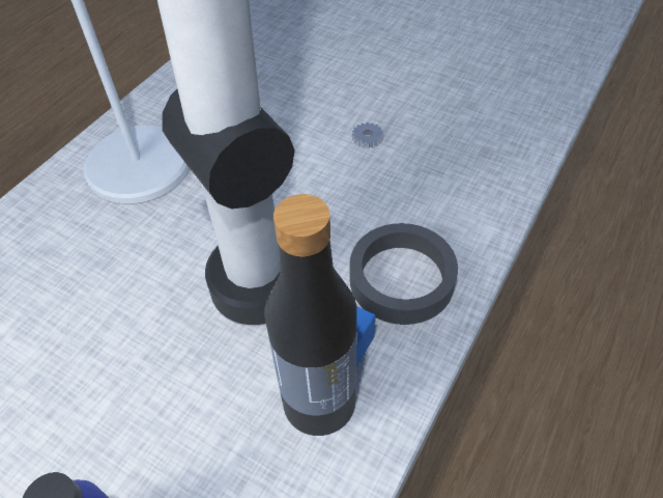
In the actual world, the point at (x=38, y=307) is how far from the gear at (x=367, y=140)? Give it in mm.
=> Approximately 373 millimeters
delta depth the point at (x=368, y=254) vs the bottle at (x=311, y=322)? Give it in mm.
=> Approximately 217 millimeters
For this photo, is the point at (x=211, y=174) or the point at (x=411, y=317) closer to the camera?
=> The point at (x=211, y=174)
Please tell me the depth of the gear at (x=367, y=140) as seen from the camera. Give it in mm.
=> Approximately 694 millimeters
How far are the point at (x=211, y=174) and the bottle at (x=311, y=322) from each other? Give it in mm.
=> Approximately 116 millimeters
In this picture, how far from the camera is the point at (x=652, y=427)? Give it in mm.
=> Approximately 1342 millimeters
